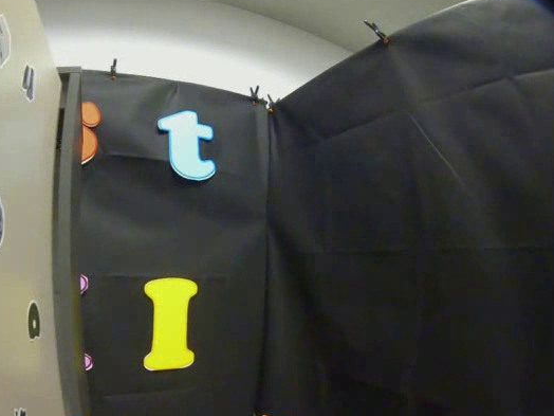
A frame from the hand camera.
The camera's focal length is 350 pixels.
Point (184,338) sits 90cm from the camera.
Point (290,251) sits 108cm from the camera.
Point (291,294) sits 105cm from the camera.
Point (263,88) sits 134cm from the camera.
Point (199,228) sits 100cm from the camera.
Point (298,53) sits 160cm from the camera.
